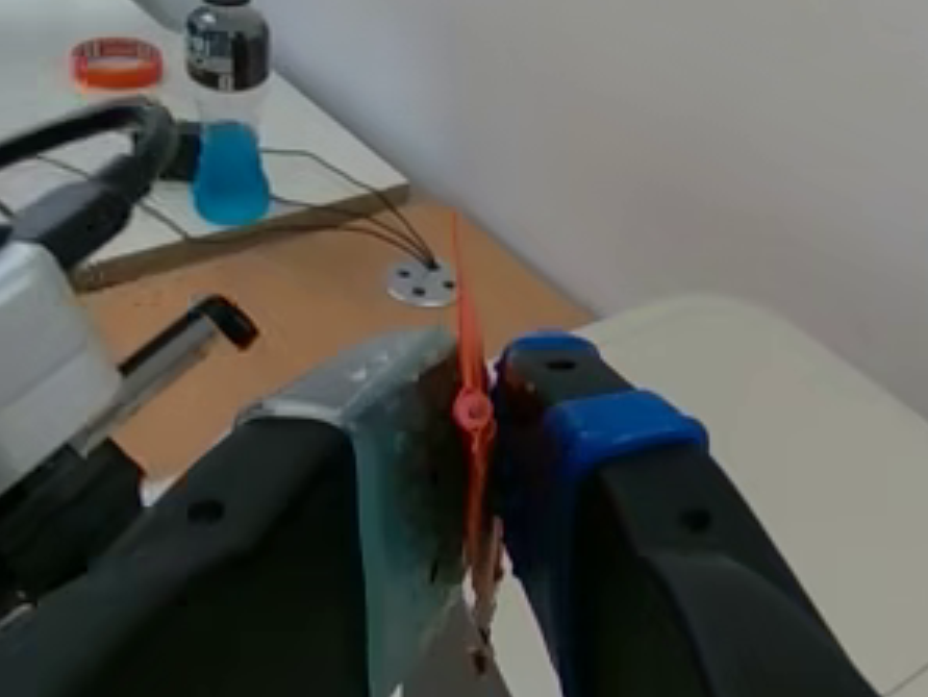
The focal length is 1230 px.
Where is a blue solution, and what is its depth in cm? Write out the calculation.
Location: (229, 192)
Opposite edges: (232, 123), (232, 226)
Apparent size = 226 - 123 = 103 px
Physical size ≈ 9.5 cm
Distance = focal length × physical size / apparent size = 1230 × 9.5 / 103 = 113.4 cm
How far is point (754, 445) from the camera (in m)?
0.644
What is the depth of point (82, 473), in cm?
21.8
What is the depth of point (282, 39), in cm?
139.0
